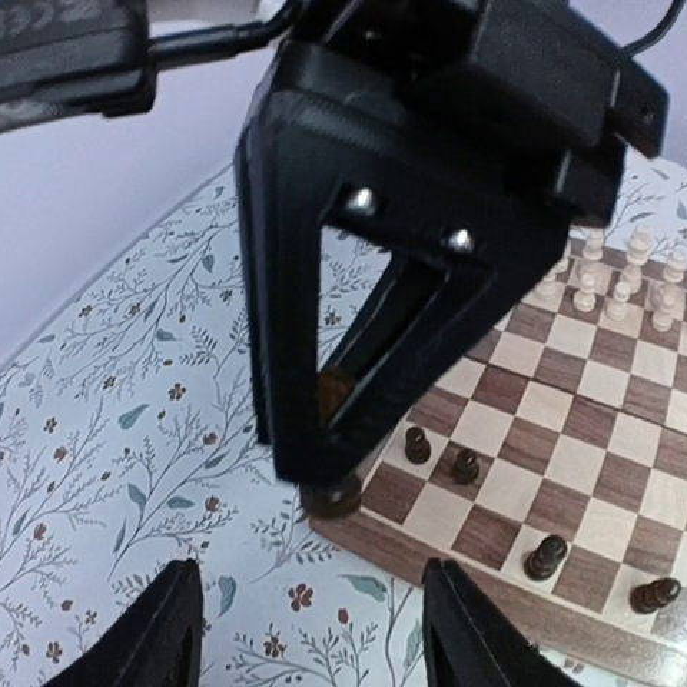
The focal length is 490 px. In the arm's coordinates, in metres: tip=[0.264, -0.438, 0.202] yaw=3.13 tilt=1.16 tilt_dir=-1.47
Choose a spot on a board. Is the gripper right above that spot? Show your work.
Board: at (619, 437)
Where the gripper would land: (397, 642)
Gap right in the image ≈ 0.145 m
Gap up in the image ≈ 0.093 m
Image right, in the arm's axes = (cos(yaw), sin(yaw)) = (cos(3.13), sin(3.13)) = (-1.000, 0.012)
Image up, in the arm's axes = (-sin(yaw), cos(yaw)) = (-0.012, -1.000)
Move = gap right × image right + gap up × image up = 0.145 × (-1.000, 0.012) + 0.093 × (-0.012, -1.000) = (-0.146, -0.091) m
Goal = tip + move = (0.264, -0.438) + (-0.146, -0.091) = (0.118, -0.529) m
Distance to move = √((-0.146)² + (-0.091)²) = 0.172 m
Lined up (within 0.02 m)? 0.172 ≥ 0.02, so no
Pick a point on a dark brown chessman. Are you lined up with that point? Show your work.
Dark brown chessman: at (418, 450)
Where the gripper would land: (397, 642)
Gap right in the image ≈ 0.024 m
Gap up in the image ≈ 0.103 m
Image right, in the arm's axes = (cos(yaw), sin(yaw)) = (cos(3.13), sin(3.13)) = (-1.000, 0.012)
Image up, in the arm's axes = (-sin(yaw), cos(yaw)) = (-0.012, -1.000)
Move = gap right × image right + gap up × image up = 0.024 × (-1.000, 0.012) + 0.103 × (-0.012, -1.000) = (-0.025, -0.103) m
Goal = tip + move = (0.264, -0.438) + (-0.025, -0.103) = (0.239, -0.541) m
Distance to move = √((-0.025)² + (-0.103)²) = 0.106 m
Lined up (within 0.02 m)? 0.106 ≥ 0.02, so no
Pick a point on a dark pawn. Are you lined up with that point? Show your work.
Dark pawn: at (546, 558)
Where the gripper would land: (397, 642)
Gap right in the image ≈ 0.076 m
Gap up in the image ≈ 0.024 m
Image right, in the arm's axes = (cos(yaw), sin(yaw)) = (cos(3.13), sin(3.13)) = (-1.000, 0.012)
Image up, in the arm's axes = (-sin(yaw), cos(yaw)) = (-0.012, -1.000)
Move = gap right × image right + gap up × image up = 0.076 × (-1.000, 0.012) + 0.024 × (-0.012, -1.000) = (-0.076, -0.023) m
Goal = tip + move = (0.264, -0.438) + (-0.076, -0.023) = (0.188, -0.461) m
Distance to move = √((-0.076)² + (-0.023)²) = 0.079 m
Lined up (within 0.02 m)? 0.079 ≥ 0.02, so no
